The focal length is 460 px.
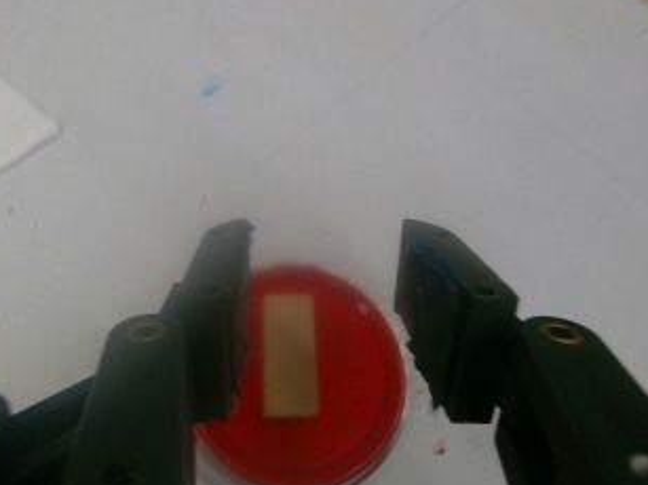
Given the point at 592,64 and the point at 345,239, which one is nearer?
the point at 345,239

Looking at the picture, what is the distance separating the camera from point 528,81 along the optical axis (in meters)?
0.260

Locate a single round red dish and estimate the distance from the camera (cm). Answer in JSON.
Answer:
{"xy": [359, 382], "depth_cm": 15.7}

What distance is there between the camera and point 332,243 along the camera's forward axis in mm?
193

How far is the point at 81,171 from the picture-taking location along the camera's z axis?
0.181 meters

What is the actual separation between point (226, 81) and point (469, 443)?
186 mm

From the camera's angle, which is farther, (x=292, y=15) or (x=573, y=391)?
(x=292, y=15)

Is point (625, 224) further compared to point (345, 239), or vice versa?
point (625, 224)

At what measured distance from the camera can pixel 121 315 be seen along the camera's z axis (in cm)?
16.2

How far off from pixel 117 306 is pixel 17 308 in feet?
0.112

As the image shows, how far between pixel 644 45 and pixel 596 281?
0.573ft

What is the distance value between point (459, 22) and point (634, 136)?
4.46 inches

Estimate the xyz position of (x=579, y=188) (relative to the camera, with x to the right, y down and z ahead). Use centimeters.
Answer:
(12.5, -2.6, 23.5)

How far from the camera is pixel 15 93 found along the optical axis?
0.189 meters

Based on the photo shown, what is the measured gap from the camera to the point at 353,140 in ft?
0.713

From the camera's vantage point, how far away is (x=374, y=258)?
0.195 metres

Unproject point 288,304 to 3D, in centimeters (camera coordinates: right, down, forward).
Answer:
(-1.1, 1.9, 13.9)

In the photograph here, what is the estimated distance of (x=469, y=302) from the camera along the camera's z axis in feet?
0.252
